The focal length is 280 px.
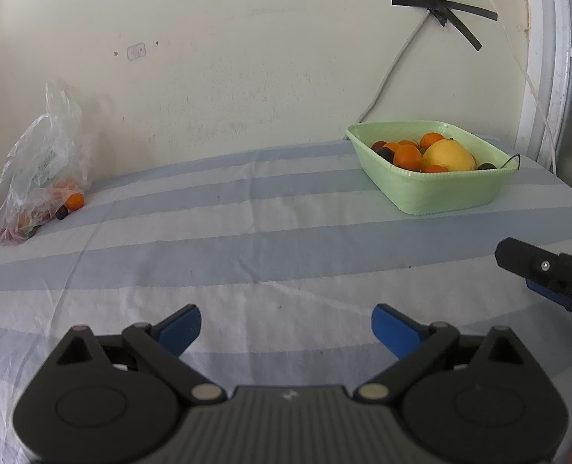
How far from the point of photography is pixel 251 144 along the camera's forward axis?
470 millimetres

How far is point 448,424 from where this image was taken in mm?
42

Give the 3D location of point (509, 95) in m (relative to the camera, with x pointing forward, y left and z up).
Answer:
(0.399, -0.469, 0.294)

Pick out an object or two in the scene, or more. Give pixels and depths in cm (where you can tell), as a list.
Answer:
- large yellow fruit [449, 155]: 24.4 cm
- dark plum [61, 213]: 35.9 cm
- clear plastic bag [36, 174]
- pale green basket [438, 193]: 23.1 cm

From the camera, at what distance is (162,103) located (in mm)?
406

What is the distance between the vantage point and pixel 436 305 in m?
0.176

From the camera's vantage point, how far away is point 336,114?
0.444m

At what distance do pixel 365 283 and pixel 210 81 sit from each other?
0.383 meters

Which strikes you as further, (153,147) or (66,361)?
(153,147)

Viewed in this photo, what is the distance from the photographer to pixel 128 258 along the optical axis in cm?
25.7

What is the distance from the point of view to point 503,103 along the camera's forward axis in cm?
41.2

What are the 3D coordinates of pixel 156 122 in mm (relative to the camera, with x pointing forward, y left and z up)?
(424, 224, 191)

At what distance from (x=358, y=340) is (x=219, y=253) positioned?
0.142 m

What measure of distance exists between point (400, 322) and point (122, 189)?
45.6cm

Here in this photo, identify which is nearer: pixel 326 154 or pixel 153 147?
pixel 326 154

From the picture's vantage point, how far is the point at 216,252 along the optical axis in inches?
9.84

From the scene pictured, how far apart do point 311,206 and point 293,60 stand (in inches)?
10.24

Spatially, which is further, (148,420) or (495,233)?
(495,233)
